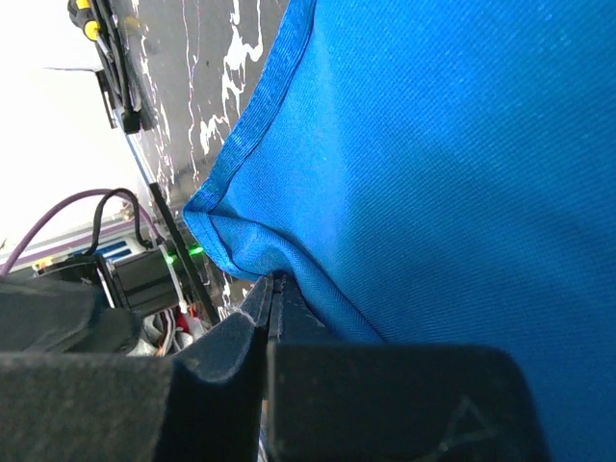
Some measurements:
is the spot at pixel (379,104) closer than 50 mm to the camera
No

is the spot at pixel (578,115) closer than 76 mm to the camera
Yes

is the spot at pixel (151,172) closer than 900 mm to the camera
Yes

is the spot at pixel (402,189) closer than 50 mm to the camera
No

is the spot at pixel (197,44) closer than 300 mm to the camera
Yes

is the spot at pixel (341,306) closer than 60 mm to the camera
No

